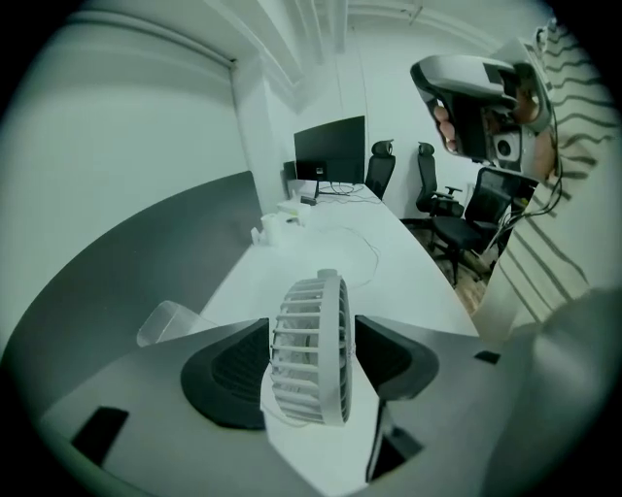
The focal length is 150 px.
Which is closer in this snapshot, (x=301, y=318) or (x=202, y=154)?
(x=301, y=318)

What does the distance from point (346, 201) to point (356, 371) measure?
0.80 metres

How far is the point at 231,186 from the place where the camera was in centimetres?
38.0

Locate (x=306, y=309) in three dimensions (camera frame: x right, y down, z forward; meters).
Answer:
(-0.004, 0.038, 0.087)

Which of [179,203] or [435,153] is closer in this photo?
[179,203]

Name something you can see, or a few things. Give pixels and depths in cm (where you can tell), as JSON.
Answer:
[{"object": "small white fan", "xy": [311, 348]}, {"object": "white desk", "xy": [389, 253], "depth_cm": 39.9}]

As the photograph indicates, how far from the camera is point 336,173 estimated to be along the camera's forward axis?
2.663ft

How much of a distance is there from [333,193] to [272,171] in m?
0.43

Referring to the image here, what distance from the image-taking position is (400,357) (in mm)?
46

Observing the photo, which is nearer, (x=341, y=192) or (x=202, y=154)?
(x=202, y=154)

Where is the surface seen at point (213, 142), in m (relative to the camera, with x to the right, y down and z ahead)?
(-0.480, -0.509, 0.538)

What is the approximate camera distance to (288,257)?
0.43 meters

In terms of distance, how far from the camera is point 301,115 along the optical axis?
1.33 meters

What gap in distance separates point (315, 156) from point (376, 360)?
1.05m

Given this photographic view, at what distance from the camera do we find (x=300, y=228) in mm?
587

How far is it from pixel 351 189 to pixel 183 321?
112.9cm

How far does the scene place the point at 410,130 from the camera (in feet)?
4.31

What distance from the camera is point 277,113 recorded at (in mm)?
797
